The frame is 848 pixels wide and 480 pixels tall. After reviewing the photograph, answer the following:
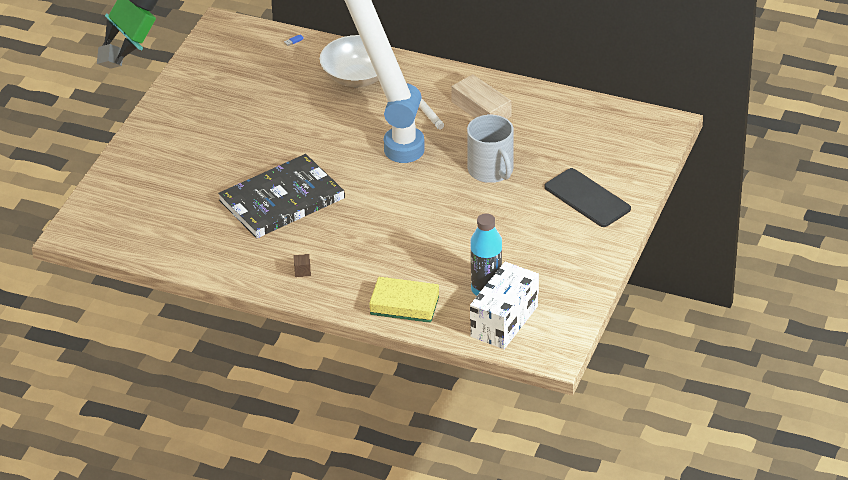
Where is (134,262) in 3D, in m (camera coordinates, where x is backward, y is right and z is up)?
(-4.581, -0.504, -0.039)

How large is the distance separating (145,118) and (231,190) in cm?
28.8

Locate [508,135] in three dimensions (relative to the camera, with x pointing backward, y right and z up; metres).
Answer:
(-4.727, 0.152, 0.188)

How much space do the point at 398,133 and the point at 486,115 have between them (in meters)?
0.162

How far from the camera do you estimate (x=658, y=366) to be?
5.429 metres

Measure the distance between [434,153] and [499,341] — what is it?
20.57 inches

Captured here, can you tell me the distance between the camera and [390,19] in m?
5.389

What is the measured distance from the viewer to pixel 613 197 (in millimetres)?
4672

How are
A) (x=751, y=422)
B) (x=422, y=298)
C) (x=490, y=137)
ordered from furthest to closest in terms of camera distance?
1. (x=751, y=422)
2. (x=490, y=137)
3. (x=422, y=298)

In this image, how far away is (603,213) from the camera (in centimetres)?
464.1

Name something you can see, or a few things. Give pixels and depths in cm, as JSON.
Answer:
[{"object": "mug", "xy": [490, 148], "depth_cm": 466.9}, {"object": "marker", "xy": [431, 114], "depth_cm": 484.8}]

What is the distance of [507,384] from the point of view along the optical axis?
539.9 cm

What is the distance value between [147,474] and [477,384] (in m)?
0.701

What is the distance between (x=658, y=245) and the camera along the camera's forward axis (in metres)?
5.516

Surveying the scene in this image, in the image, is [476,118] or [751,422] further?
[751,422]

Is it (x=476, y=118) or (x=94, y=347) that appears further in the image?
(x=94, y=347)

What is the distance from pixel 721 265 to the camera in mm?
5487

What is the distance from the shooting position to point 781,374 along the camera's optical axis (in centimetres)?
540.5
